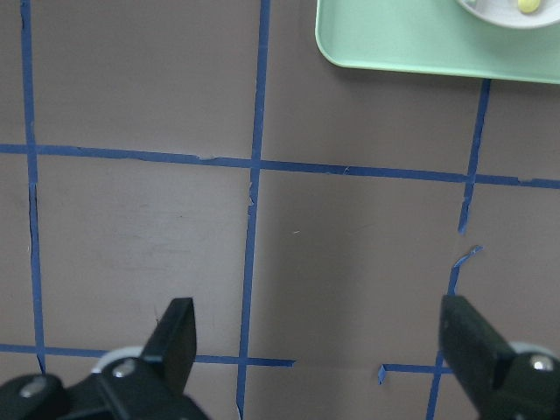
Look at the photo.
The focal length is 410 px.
[request] Distance of the mint-green rectangular tray at pixel (434, 37) from the gripper fingertips? Roughly is fine.
[reply] about 37 cm
